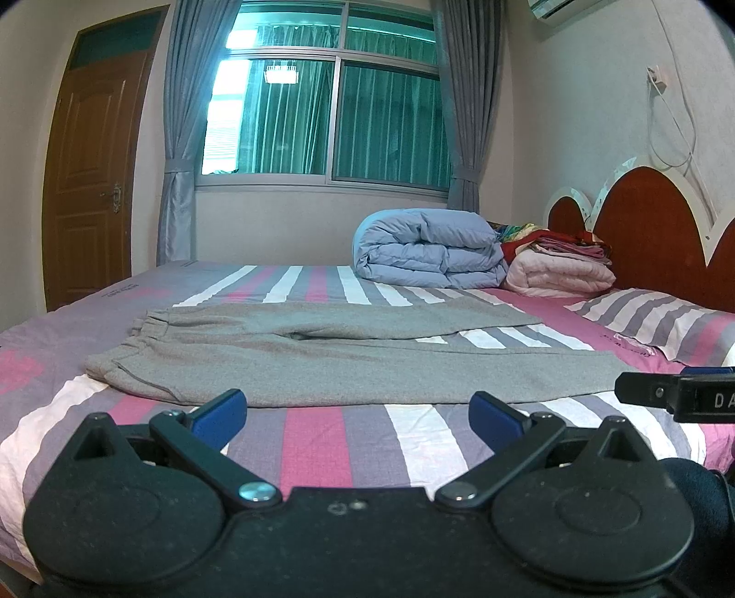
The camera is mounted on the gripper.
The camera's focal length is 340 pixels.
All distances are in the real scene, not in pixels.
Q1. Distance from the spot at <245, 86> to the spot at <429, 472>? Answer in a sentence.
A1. I'd say 7.3ft.

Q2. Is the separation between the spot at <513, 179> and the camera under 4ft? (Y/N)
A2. N.

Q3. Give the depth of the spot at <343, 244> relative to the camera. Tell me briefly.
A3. Approximately 6.4ft.

